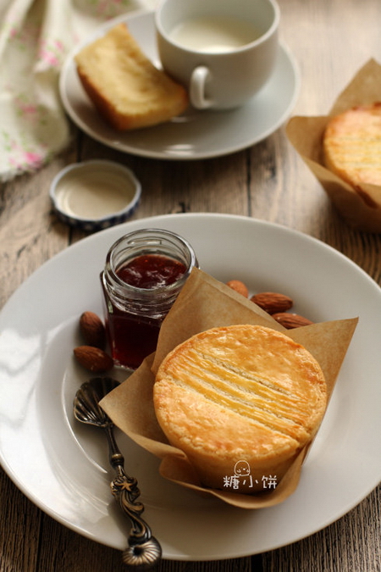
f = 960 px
(1) Find the distance between the jar lid at [95, 194] and the camera.
A: 21.3 in
B: 14.6 in
C: 45.1 in
D: 31.0 in
Solution: A: 21.3 in
(2) Would the golden baked pastry at [240, 404] make it through a 2 in-wide passage?
A: Yes
B: No
Solution: B: No
(3) Is the brown parchment paper at [190, 322]'s width under 2 in?
A: No
B: Yes
Solution: A: No
(4) Determine whether the white ceramic plate at [193, 122] or the glass jam jar at [141, 290] is larger by longest dimension.
A: the white ceramic plate
B: the glass jam jar
Solution: A: the white ceramic plate
(5) Grasp planning: width of the slice of pound cake at [127, 82]?
A: 3.7 in
B: 2.5 in
C: 1.7 in
Solution: C: 1.7 in
(6) Give me the width of the jar lid at [95, 194], please.
A: 3.0 in
B: 4.5 in
C: 2.0 in
Solution: C: 2.0 in
